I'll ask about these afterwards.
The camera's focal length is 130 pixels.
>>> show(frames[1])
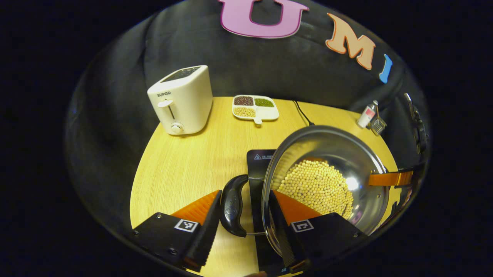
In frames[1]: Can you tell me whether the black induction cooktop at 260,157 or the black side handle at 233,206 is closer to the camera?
Of the black side handle at 233,206 and the black induction cooktop at 260,157, the one nearer the lens is the black side handle.
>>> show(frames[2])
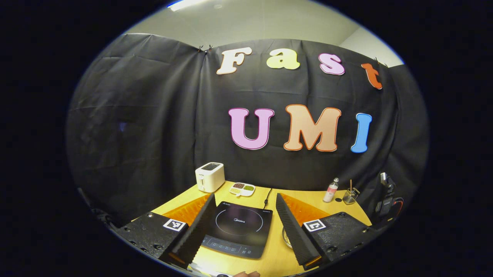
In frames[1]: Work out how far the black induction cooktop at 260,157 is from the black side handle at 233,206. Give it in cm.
Going straight from the black induction cooktop at 260,157 to the black side handle at 233,206 covers 12.9 cm.
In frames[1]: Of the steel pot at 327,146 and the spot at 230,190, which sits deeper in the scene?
Between the steel pot at 327,146 and the spot at 230,190, the one lying at greater depth is the steel pot at 327,146.
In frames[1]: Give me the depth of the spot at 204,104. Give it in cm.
The depth of the spot at 204,104 is 28.3 cm.
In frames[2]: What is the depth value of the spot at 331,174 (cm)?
The spot at 331,174 lies at roughly 65.3 cm from the camera.
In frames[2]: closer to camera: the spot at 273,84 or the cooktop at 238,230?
Of the cooktop at 238,230 and the spot at 273,84, the one nearer the lens is the cooktop at 238,230.
